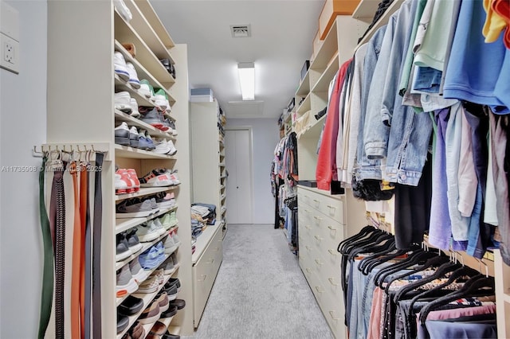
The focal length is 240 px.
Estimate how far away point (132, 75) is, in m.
1.13
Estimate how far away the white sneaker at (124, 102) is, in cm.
106.4
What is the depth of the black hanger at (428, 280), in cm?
82.7
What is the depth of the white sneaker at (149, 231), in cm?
128.7
